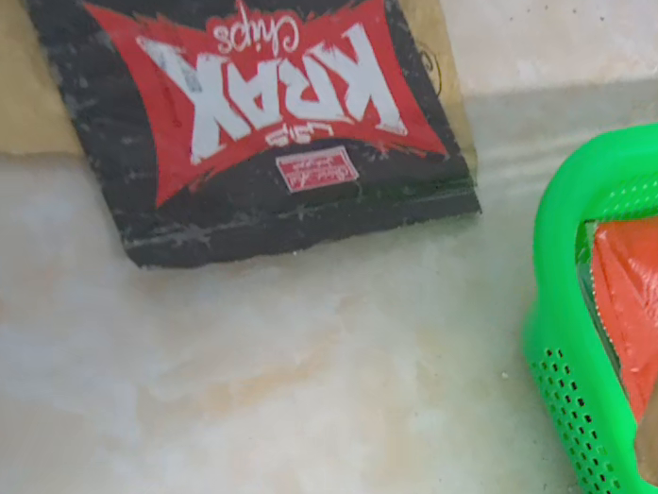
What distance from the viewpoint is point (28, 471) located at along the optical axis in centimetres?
25.6

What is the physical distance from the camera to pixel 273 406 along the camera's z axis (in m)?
0.278

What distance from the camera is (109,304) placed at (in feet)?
0.923

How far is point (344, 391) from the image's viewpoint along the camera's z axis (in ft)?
0.936

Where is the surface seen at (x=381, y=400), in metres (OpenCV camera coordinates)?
(0.024, 0.064, 0.286)

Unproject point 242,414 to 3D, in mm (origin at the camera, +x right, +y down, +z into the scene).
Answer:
(-31, 64, 275)

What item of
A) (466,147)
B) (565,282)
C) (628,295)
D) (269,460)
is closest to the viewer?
(565,282)

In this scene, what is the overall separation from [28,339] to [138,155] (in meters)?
0.074

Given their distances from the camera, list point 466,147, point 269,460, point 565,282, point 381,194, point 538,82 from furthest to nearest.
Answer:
point 538,82, point 466,147, point 381,194, point 269,460, point 565,282

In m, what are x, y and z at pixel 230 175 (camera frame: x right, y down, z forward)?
(-0.035, -0.025, 0.296)

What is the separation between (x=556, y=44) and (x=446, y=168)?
0.137 metres

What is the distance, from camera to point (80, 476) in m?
0.258

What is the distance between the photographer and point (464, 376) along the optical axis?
0.298 metres

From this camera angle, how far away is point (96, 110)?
296 mm

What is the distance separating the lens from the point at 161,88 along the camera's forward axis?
0.302 metres

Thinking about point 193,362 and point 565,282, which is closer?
point 565,282

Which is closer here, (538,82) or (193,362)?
(193,362)

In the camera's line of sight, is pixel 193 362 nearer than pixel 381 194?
Yes

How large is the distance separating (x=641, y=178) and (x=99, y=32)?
0.222 metres

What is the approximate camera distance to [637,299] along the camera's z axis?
24.8cm

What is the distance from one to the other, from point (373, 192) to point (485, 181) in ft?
0.227

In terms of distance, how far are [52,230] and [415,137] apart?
15.1 cm

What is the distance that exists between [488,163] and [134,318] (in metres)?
0.181
